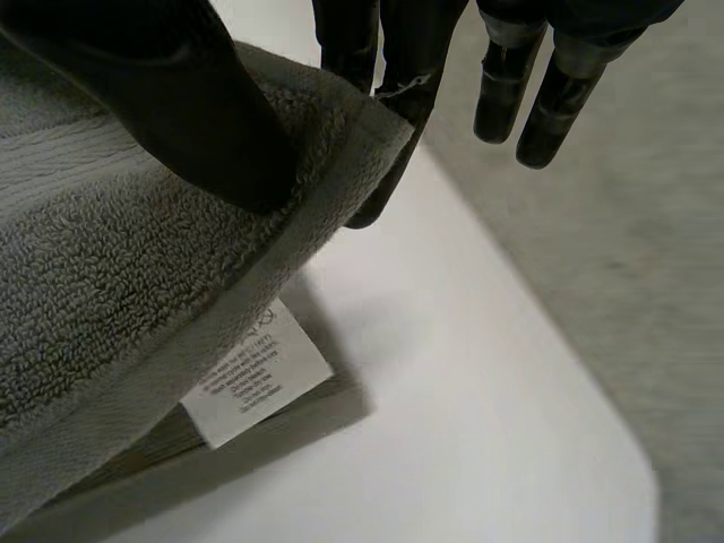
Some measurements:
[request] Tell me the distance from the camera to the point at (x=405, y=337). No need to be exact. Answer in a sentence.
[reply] It's 40 cm away.
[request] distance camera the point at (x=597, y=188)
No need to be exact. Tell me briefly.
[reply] 54 cm or so.
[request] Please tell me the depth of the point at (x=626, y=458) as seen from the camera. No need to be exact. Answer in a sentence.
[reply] Its depth is about 52 cm.
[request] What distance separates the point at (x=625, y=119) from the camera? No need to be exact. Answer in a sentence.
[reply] It's about 51 cm away.
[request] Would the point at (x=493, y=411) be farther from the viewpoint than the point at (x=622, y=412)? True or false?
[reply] False
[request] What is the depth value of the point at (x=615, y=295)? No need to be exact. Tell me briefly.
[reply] 55 cm or so.
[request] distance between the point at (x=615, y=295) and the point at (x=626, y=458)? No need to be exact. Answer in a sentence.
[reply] I get 19 cm.
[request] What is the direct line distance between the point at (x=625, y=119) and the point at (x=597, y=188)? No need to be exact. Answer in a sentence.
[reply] I get 8 cm.
